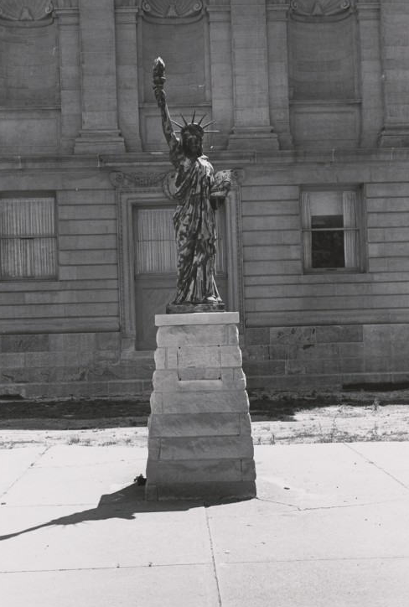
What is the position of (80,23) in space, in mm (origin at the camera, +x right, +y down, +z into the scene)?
(-3505, -7895, 22332)

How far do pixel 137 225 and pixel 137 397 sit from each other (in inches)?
196

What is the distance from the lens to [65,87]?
73.5 ft

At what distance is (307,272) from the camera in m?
22.7

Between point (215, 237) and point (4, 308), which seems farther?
point (4, 308)

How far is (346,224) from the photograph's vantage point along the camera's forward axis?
23.0 m

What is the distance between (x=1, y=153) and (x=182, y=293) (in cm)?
1453

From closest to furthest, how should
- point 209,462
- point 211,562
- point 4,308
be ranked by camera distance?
point 211,562, point 209,462, point 4,308

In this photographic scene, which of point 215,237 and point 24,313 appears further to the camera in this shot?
point 24,313

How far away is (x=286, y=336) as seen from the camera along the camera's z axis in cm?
2212

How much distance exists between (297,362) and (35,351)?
285 inches

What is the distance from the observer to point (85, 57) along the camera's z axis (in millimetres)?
22277

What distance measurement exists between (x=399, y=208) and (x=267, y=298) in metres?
4.53

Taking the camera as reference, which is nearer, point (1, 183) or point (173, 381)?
point (173, 381)

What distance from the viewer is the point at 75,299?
72.3 ft

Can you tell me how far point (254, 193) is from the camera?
2231cm

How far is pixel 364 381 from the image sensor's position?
72.2ft

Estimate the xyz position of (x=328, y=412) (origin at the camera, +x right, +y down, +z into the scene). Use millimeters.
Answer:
(2683, 2359, 17193)

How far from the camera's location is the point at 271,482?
9.56 meters

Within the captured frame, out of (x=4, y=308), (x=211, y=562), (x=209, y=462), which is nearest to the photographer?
(x=211, y=562)

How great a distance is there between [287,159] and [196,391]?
14.4 m

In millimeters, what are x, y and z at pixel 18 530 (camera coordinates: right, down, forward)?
(-1789, 2185, 7666)

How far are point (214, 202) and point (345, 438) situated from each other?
216 inches
